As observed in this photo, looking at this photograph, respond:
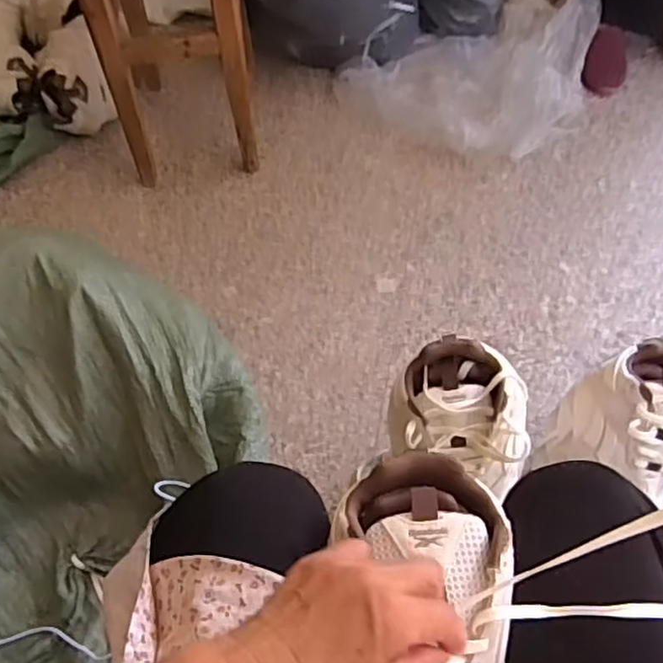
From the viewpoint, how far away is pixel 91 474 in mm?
830

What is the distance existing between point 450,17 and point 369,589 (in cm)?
139.5

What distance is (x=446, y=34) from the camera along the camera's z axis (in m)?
1.505

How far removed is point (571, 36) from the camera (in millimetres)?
1363

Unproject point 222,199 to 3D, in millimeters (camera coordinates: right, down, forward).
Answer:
(-197, -215, 1257)

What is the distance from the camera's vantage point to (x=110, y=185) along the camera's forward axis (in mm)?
1279

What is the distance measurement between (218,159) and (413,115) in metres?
0.367

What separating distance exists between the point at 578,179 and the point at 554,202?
0.227 ft

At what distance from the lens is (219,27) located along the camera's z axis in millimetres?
1091

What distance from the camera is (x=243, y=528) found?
0.441 m

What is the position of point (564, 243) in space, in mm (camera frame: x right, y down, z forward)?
(379, -125, 1169)

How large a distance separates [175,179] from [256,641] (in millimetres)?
1103

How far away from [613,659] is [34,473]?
0.712m

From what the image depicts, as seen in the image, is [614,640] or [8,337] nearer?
[614,640]

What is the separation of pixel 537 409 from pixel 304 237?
1.596ft

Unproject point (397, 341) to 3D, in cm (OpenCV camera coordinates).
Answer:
(9.8, 2.8, 104.7)

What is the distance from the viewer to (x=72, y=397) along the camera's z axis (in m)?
0.813

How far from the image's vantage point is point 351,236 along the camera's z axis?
1185 mm

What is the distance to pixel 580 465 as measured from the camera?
0.456 meters
